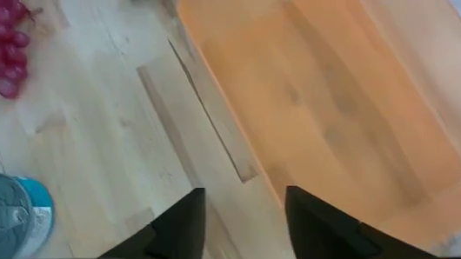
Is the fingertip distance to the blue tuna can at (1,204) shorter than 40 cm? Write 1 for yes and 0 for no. 1
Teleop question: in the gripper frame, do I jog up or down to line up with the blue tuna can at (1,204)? down
